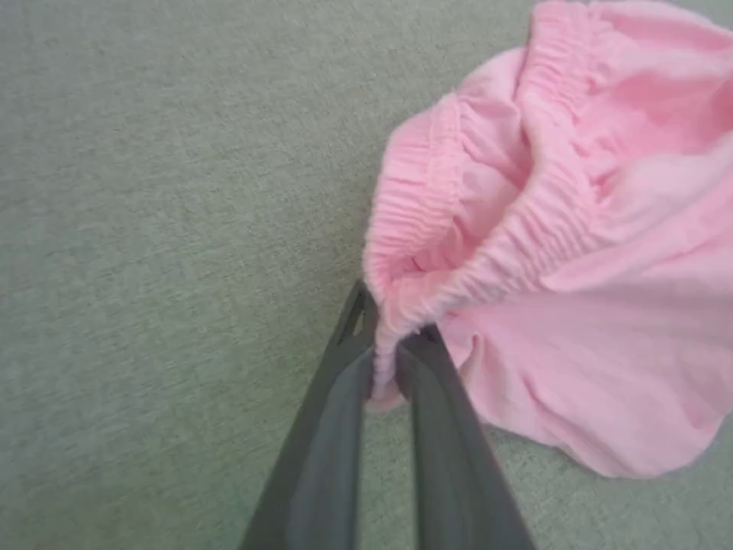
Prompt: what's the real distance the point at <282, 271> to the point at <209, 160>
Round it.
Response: approx 5 cm

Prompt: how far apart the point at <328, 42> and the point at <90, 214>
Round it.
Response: My estimate is 13 cm.

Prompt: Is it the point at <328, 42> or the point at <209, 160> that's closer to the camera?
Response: That would be the point at <209, 160>.

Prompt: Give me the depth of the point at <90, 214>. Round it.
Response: The depth is 13 cm.

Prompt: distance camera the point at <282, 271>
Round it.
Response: It's about 13 cm away.

